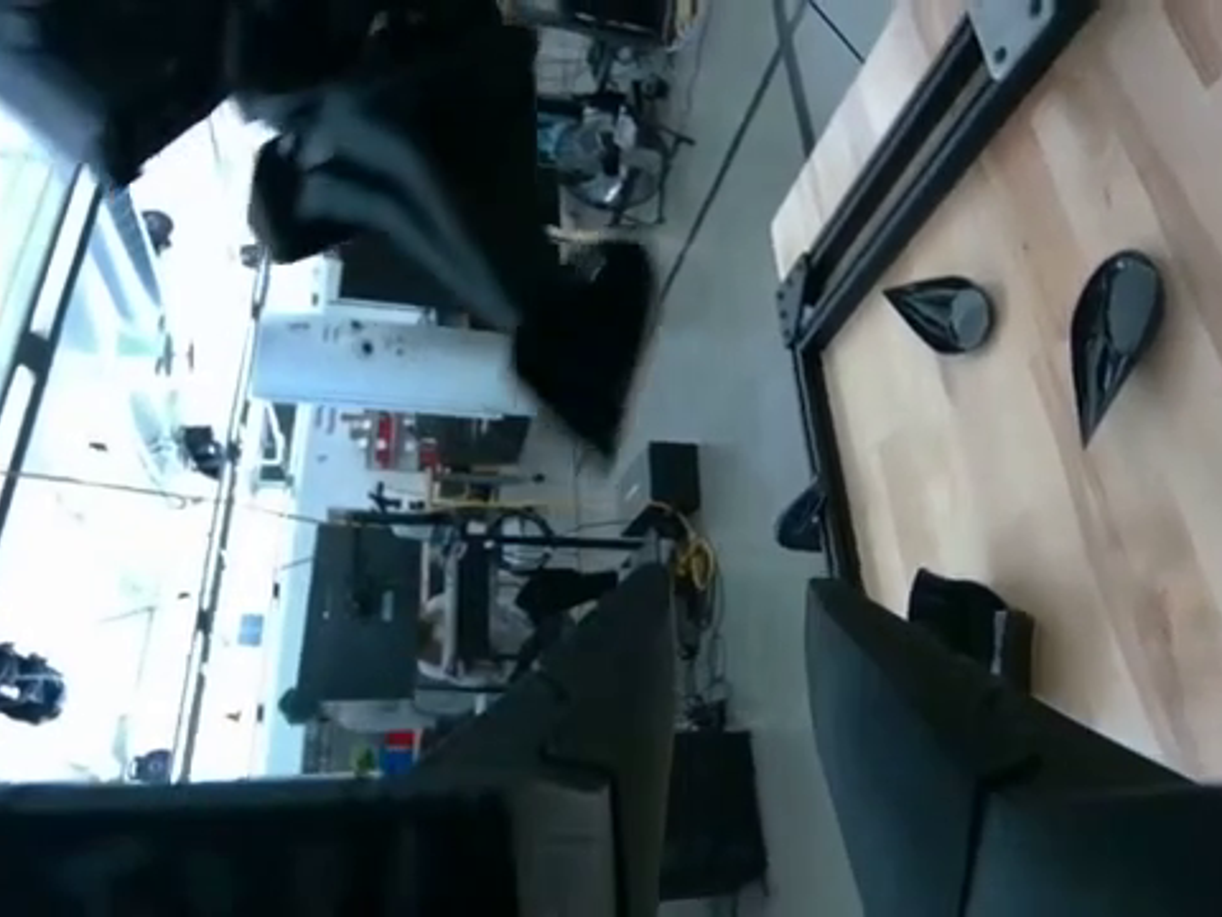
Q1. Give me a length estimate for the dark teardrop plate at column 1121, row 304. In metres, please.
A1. 0.072 metres

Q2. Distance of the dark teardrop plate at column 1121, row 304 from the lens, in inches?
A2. 15.6 inches

